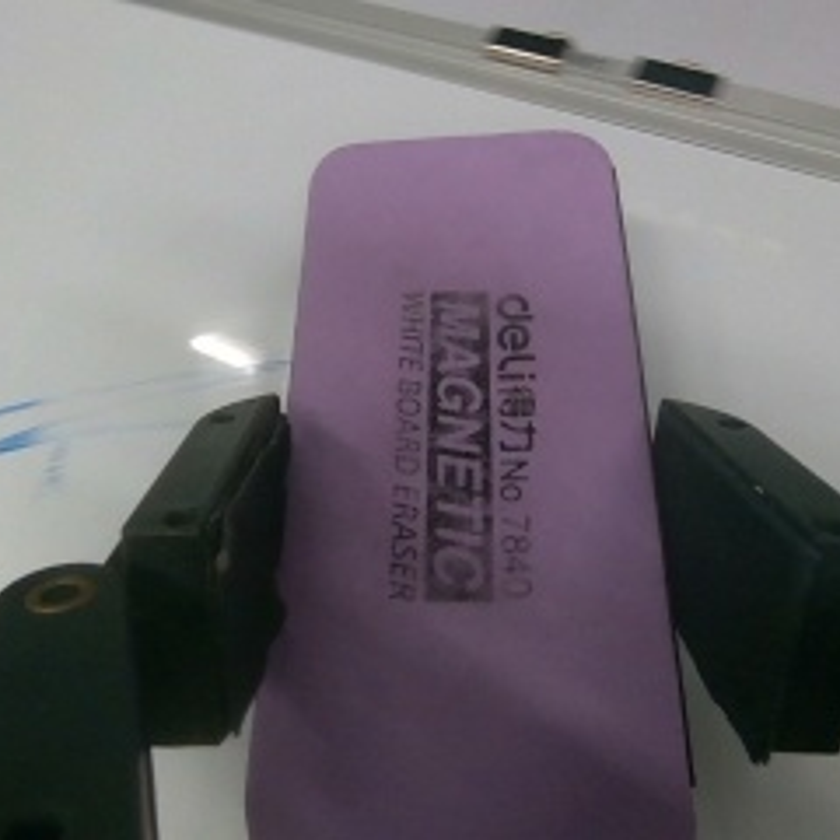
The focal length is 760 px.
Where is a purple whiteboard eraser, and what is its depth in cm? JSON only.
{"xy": [467, 719], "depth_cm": 7.7}
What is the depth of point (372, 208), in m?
0.11
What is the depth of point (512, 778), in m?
0.07
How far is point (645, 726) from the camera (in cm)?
7.6
